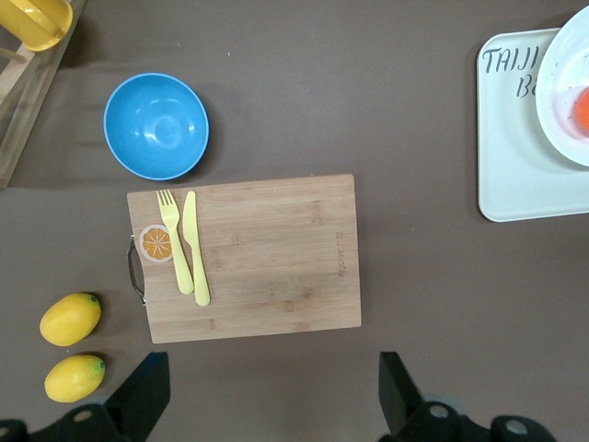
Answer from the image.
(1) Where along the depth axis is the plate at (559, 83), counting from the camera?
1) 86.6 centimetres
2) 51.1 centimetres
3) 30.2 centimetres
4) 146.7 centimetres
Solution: 2
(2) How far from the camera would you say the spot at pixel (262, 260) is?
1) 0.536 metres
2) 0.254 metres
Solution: 1
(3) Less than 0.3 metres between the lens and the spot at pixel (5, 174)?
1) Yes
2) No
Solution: 2
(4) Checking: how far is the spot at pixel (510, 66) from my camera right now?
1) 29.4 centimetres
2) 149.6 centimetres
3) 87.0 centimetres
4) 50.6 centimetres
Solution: 4
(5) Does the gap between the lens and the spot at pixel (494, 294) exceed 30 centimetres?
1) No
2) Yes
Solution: 2
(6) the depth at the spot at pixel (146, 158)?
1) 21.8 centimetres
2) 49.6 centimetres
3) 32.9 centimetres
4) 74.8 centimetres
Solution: 2
